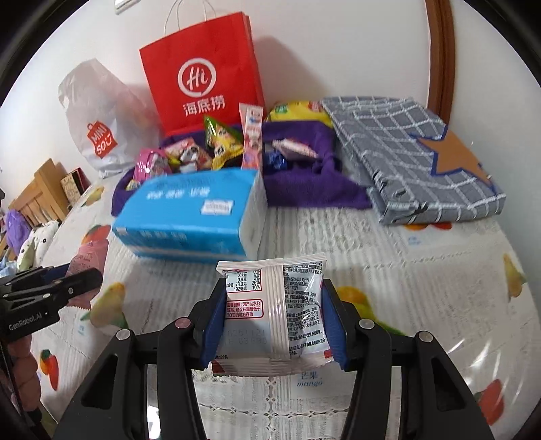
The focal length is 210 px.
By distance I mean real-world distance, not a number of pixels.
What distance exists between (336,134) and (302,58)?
23.1 centimetres

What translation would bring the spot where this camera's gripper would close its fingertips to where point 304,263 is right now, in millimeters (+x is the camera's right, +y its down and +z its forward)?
(16, -18, -14)

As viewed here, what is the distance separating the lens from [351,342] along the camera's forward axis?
0.067m

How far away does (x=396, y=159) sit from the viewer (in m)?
0.244

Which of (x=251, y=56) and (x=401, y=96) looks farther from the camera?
(x=401, y=96)

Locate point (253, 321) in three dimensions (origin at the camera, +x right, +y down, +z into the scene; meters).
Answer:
(-0.010, 0.045, 0.095)

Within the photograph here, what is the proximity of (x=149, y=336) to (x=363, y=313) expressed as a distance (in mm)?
148

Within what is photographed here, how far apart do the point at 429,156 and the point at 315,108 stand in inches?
9.74

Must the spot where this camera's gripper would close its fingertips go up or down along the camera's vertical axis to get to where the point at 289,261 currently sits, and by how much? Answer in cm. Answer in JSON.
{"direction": "up", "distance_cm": 1.9}

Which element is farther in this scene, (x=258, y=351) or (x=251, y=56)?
(x=251, y=56)

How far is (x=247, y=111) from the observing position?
0.260 m

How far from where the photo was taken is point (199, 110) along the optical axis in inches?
14.04

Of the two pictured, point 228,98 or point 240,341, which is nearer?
point 240,341

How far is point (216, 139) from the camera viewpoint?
0.297 m

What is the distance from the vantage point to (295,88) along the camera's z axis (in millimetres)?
417

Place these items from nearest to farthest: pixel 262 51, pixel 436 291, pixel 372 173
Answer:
pixel 436 291, pixel 372 173, pixel 262 51

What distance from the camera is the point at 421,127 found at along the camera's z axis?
296 mm

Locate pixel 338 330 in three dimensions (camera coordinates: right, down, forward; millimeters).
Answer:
(26, 42, 76)

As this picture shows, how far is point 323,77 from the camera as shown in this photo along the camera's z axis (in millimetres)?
390

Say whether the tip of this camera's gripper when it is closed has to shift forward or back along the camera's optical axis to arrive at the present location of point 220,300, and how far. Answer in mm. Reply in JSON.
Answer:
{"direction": "back", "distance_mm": 35}

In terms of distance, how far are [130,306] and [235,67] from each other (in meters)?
0.400

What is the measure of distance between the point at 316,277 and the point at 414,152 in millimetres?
298

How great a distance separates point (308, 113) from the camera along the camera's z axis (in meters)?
0.370

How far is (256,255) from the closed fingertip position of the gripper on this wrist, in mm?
65

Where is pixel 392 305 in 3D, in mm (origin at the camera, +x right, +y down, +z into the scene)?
(98, 63, 146)

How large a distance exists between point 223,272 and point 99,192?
0.478 meters

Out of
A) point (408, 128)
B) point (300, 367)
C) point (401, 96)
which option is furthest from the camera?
point (401, 96)
